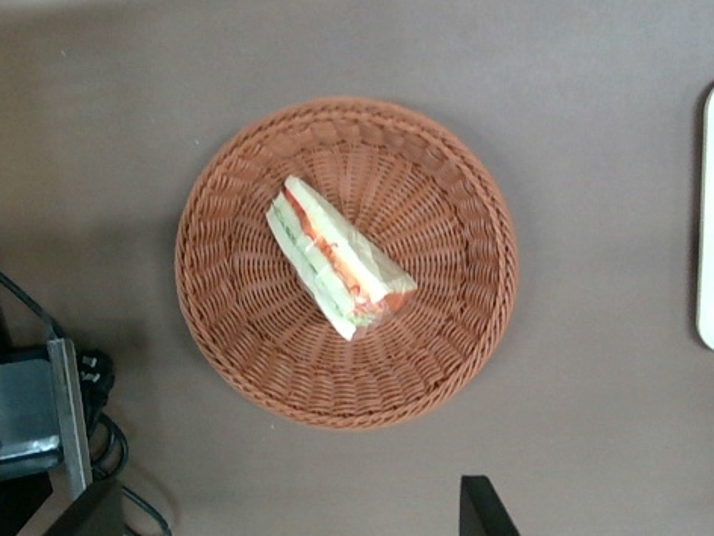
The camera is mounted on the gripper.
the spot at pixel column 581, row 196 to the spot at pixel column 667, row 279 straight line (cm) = 12.1
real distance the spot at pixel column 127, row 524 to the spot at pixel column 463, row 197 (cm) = 49.3
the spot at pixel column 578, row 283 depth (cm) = 55.7
